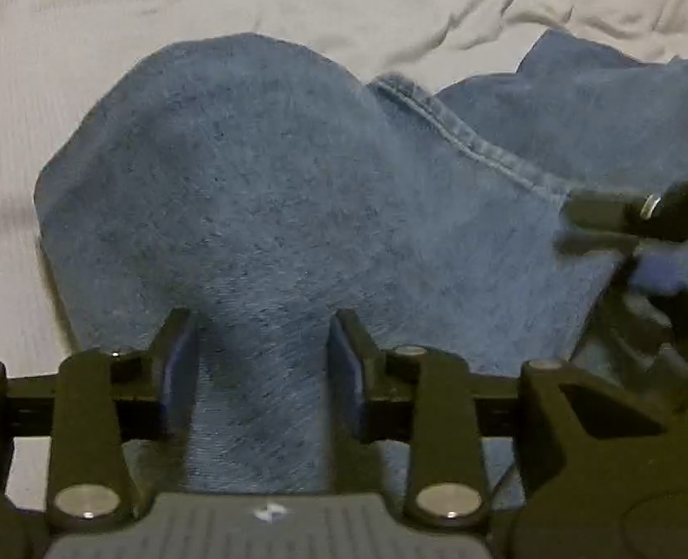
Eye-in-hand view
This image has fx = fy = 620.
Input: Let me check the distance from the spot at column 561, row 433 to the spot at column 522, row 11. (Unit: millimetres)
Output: Approx. 513 mm
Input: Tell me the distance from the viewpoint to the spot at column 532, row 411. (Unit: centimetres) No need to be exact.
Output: Approx. 9 cm
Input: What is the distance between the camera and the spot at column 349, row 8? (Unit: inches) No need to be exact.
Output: Approx. 17 in
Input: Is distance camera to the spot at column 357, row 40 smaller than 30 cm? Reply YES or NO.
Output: NO
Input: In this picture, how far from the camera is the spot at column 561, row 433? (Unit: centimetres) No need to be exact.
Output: Approx. 8 cm
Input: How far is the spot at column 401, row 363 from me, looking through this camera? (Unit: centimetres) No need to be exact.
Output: Approx. 11 cm
